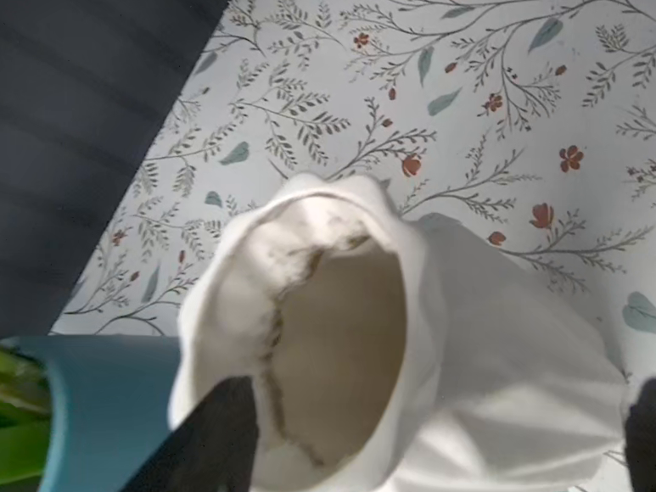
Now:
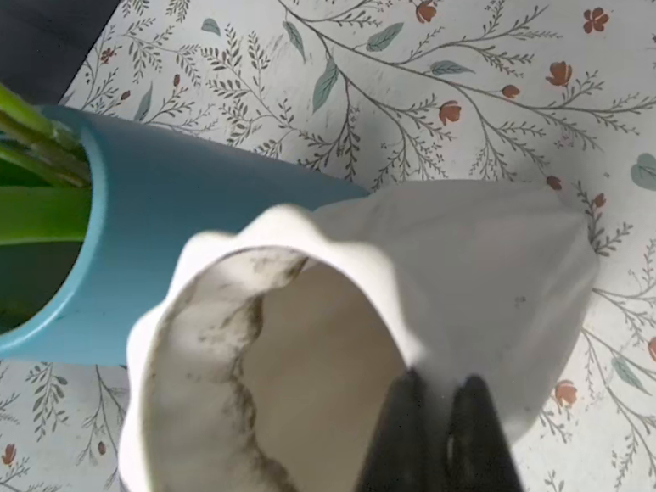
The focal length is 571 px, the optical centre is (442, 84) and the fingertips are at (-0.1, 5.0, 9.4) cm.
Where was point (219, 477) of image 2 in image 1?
out of view
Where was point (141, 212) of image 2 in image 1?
[104, 430]
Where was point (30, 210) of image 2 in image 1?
out of view
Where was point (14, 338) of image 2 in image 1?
out of view
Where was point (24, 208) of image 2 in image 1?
out of view
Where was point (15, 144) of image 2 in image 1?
out of view
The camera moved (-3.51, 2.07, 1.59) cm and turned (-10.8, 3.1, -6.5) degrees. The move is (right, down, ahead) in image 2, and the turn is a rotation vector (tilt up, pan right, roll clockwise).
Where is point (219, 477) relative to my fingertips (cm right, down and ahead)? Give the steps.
Same point in image 1: out of view, so can't triangulate
Depth ~ 10.8 cm
Right of the camera ~ -4.2 cm
Down from the camera ~ 7.0 cm
From the fingertips = (right, down, depth) - fingertips = (-4.2, 7.0, 10.8) - (-0.1, 5.0, 9.4) = (-4.1, 2.0, 1.4) cm
Between the fingers? no
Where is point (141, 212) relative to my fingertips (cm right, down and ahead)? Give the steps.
Same point in image 1: (104, 430)
Lens distortion: small
Without the rotation = (104, 430) rotated by (10.8, -3.1, 6.5) degrees = (62, 267)
Parallax in x = 62 - 141 = -79 px
Pixels from centre = 62 - 442 = -380 px
Depth = (focal length * move right - pixels from centre * move ahead) / parallax = (571 * (-3.51) - (-380) * 1.59) / (-79) = (-2004.21 - (-604.2)) / (-79) = -1400.01 / (-79) = 17.7 cm
Right of the camera ~ -9.3 cm
Down from the camera ~ 3.7 cm
From the fingertips = (right, down, depth) - fingertips = (-9.3, 3.7, 17.7) - (-0.1, 5.0, 9.4) = (-9.2, -1.3, 8.3) cm
Between the fingers? no
